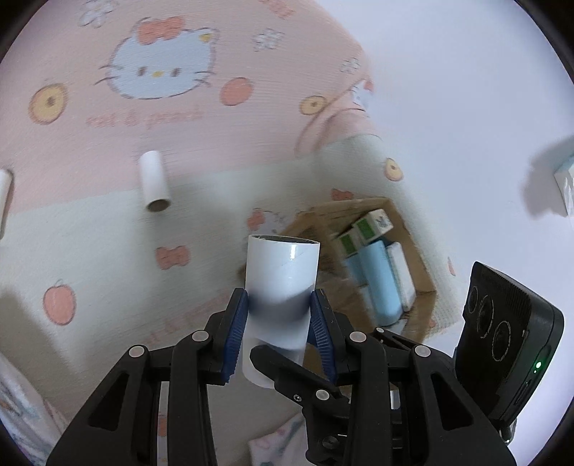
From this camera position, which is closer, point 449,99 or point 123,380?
point 123,380

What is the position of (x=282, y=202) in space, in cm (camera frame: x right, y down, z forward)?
(-0.3, -8.2, 50.9)

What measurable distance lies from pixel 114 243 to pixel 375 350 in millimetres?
333

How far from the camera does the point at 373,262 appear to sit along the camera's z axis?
1.223 feet

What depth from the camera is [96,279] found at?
0.696ft

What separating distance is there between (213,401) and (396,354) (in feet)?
0.921

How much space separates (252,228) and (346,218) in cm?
17.9

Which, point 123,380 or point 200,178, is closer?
point 123,380

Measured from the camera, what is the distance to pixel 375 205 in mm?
405

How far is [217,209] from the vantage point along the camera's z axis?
1.293ft

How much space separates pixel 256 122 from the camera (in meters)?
0.441

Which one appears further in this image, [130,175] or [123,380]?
[130,175]

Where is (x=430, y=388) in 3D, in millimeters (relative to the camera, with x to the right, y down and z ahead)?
(46, 47, 45)

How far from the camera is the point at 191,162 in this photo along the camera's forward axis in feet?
1.275

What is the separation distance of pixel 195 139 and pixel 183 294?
28.7cm

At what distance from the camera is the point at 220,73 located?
303 millimetres

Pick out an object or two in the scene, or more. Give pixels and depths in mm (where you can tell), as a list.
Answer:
- white paper roll [283,272]: 114 mm
- cardboard box [395,215]: 434 mm
- pink Hello Kitty sheet [161,72]: 240 mm
- bed [120,239]: 257 mm
- white wall [466,90]

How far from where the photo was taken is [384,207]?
44.3 cm
